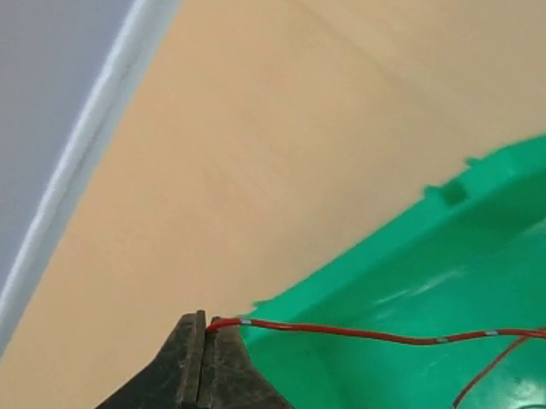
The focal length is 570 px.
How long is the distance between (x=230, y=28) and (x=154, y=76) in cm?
6.2

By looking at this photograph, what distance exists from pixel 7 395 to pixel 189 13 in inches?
13.58

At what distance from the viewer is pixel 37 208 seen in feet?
1.416

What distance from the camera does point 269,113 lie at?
300 mm

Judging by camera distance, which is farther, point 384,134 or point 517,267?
point 384,134

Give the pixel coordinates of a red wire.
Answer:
(344, 332)

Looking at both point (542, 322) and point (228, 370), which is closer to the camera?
point (228, 370)

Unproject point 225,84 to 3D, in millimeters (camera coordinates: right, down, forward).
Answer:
(-26, -65, 317)

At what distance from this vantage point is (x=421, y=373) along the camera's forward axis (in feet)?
0.796

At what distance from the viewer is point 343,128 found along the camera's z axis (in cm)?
27.3

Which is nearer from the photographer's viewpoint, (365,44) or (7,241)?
(365,44)

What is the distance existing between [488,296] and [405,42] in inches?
4.46

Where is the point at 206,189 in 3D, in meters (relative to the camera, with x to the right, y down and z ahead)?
(-0.038, -0.008, 0.323)

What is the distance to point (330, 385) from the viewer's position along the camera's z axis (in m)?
0.263

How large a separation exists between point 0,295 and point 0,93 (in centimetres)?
20.1

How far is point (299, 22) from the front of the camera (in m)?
0.290

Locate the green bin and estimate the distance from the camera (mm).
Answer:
(446, 270), 236 mm

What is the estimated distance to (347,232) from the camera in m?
0.269

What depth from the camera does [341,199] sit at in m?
0.272
